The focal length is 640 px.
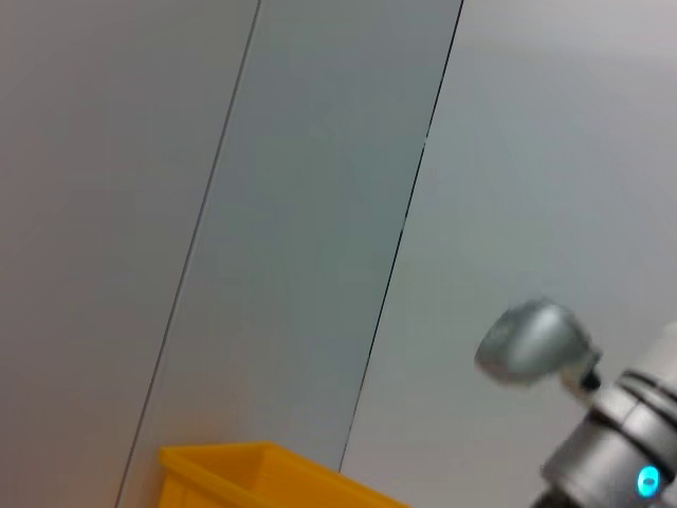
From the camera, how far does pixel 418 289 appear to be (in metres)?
0.847

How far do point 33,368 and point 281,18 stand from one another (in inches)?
13.49

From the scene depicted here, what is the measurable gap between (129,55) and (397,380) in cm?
55.2

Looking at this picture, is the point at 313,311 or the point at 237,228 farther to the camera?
the point at 313,311

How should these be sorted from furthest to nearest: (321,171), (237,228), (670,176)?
(670,176) → (321,171) → (237,228)

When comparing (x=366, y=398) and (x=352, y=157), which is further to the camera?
(x=366, y=398)

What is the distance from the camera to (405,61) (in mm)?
773

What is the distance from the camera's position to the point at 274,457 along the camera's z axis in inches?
24.11

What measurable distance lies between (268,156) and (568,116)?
0.427 meters

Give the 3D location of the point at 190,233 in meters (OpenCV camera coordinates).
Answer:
(-0.111, -0.019, 0.507)

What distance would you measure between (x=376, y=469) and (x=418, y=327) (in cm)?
18.9

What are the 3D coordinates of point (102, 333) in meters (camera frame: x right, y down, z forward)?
(-0.160, 0.054, 0.452)

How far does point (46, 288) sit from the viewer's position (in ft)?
1.334

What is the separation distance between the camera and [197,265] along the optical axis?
52.1cm

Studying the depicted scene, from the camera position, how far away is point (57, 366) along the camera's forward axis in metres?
0.425

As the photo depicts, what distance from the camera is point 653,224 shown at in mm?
747

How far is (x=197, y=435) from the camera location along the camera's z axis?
1.854 feet

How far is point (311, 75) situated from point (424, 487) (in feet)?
1.689

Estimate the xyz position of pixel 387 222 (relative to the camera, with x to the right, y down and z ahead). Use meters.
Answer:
(0.072, -0.044, 0.824)

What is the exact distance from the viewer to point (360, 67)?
0.683 meters

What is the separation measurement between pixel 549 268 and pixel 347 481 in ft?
1.234

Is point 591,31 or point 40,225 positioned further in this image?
point 591,31

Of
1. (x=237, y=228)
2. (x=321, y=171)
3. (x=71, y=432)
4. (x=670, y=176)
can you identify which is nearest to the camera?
(x=71, y=432)
